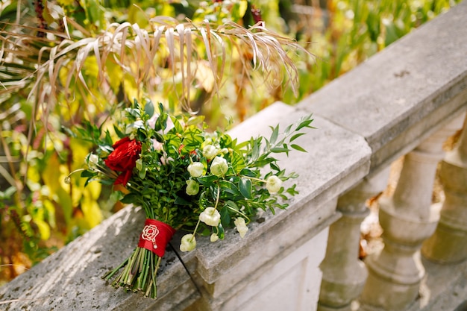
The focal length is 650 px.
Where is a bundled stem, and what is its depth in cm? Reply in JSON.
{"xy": [137, 273], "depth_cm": 110.3}
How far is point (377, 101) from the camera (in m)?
1.35
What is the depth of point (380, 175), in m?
1.34
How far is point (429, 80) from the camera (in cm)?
134.0
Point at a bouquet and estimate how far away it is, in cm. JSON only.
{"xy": [185, 181], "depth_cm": 111.6}
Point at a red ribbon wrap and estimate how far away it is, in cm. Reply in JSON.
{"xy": [155, 236], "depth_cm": 110.7}
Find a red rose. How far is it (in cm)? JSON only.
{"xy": [124, 159], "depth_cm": 111.4}
